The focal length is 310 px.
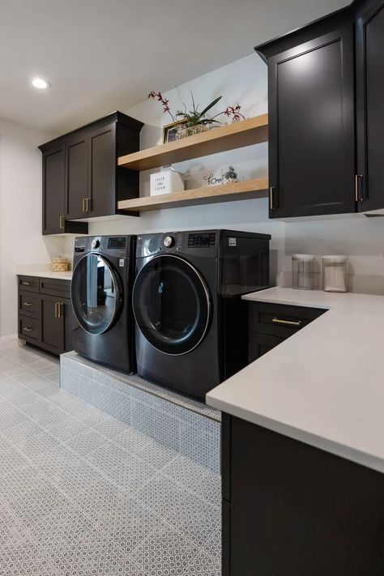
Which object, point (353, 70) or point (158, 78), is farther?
point (158, 78)

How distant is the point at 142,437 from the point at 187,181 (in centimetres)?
211

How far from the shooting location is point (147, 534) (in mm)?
1246

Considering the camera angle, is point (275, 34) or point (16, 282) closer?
point (275, 34)

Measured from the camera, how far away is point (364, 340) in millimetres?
932

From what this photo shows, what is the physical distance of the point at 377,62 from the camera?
1.45 m

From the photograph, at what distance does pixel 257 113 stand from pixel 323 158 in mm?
964

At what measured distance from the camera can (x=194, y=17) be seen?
2000mm

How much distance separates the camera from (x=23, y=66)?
2.53 metres

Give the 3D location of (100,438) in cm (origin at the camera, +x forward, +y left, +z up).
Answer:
(189, 56, -93)

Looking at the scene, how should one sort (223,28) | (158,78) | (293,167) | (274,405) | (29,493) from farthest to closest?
(158,78) > (223,28) > (293,167) > (29,493) > (274,405)

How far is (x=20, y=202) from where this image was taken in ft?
12.1

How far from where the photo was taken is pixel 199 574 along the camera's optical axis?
1.10m

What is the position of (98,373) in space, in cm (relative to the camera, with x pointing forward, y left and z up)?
(223, 68, -62)

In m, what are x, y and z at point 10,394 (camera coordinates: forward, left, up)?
(2.48, 1.47, -0.86)

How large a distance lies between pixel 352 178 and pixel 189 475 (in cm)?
176

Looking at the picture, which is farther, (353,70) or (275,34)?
(275,34)

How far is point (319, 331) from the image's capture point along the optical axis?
1029 mm

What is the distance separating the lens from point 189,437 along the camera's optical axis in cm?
171

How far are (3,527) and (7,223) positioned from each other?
3212 millimetres

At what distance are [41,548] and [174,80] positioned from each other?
3.27 m

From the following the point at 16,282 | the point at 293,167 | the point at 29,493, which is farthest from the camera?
the point at 16,282

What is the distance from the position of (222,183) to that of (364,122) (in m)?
1.05
